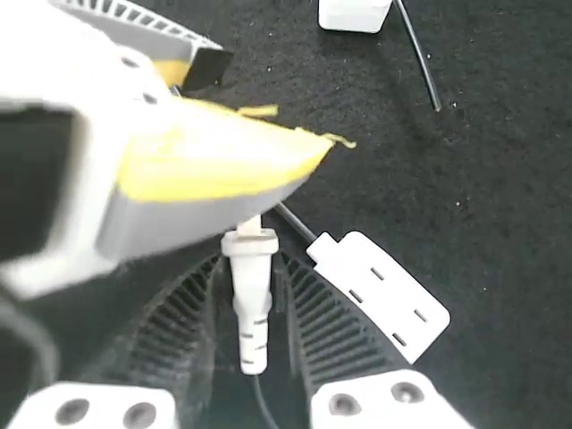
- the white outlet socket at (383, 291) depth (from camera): 15.1 centimetres.
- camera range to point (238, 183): 7.8 centimetres.
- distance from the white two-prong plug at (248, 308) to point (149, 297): 6.6 centimetres.
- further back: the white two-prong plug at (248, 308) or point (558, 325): Point (558, 325).
